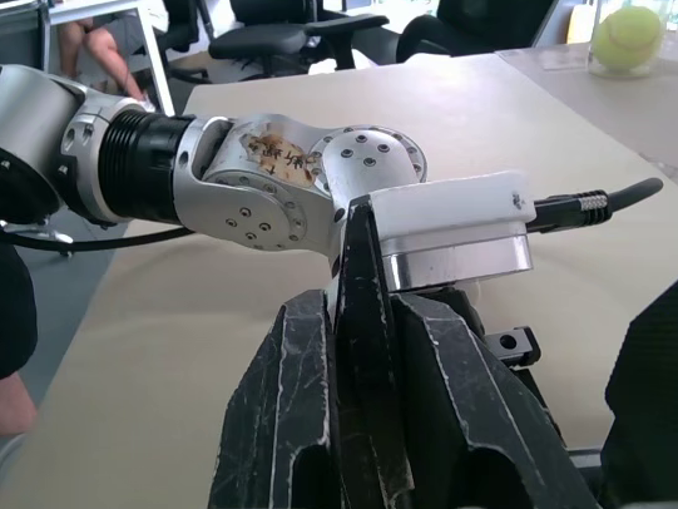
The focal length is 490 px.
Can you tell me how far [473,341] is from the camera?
0.07 metres

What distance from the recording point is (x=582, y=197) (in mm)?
142

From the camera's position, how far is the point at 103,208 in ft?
0.80

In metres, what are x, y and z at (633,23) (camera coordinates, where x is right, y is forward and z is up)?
(0.297, 0.493, 0.233)

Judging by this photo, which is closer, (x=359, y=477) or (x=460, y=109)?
(x=359, y=477)

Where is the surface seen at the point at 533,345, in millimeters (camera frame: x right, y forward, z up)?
(65, 166, -31)

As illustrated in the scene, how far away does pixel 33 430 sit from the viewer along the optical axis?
0.690 feet

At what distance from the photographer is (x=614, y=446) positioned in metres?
0.10

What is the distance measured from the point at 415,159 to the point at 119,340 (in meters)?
0.18

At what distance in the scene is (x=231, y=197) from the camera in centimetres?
22.0

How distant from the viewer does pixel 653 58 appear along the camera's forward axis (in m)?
0.50

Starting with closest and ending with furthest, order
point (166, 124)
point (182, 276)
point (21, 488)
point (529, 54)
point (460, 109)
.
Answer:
point (21, 488) < point (166, 124) < point (182, 276) < point (460, 109) < point (529, 54)

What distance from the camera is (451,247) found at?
119 mm

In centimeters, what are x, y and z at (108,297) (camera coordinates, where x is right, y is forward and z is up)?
(-13.4, 28.2, -2.5)

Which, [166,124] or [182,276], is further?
[182,276]

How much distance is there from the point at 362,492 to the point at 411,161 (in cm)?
16.0

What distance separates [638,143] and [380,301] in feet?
1.28

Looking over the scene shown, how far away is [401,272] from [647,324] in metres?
0.05

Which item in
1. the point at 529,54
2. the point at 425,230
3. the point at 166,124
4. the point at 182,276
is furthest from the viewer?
the point at 529,54

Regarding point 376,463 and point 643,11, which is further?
point 643,11

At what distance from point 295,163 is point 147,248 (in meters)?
0.15

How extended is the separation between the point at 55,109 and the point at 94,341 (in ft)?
0.39

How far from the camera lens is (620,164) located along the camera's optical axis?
36.3cm
